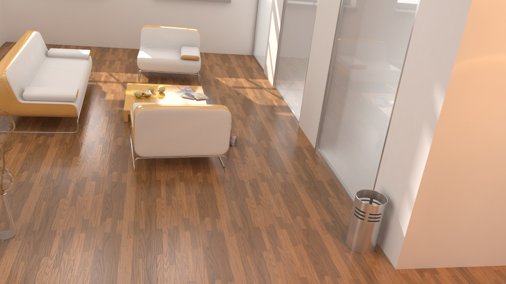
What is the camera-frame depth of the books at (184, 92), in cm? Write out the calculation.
Opposite edges: (176, 93), (194, 91)
Real span across the view ≈ 23.8 cm
Span in the image = √((194 - 176)² + (93 - 91)²) = 18 px
Focal length ≈ 500 px
Depth = focal length × real span / span in the image = 500 × 23.8 / 18 = 661.1 cm
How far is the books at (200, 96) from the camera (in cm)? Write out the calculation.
Opposite edges: (190, 93), (207, 98)
Real span across the view ≈ 23.5 cm
Span in the image = √((207 - 190)² + (98 - 93)²) = 18 px
Depth = focal length × real span / span in the image = 500 × 23.5 / 18 = 652.8 cm
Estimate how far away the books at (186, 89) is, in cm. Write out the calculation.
Opposite edges: (179, 89), (196, 90)
Real span across the view ≈ 21.8 cm
Span in the image = √((196 - 179)² + (90 - 89)²) = 17 px
Depth = focal length × real span / span in the image = 500 × 21.8 / 17 = 641.2 cm
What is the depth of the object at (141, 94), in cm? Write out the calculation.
Opposite edges: (133, 94), (151, 93)
Real span across the view ≈ 22.8 cm
Span in the image = √((151 - 133)² + (94 - 93)²) = 18 px
Depth = focal length × real span / span in the image = 500 × 22.8 / 18 = 633.3 cm
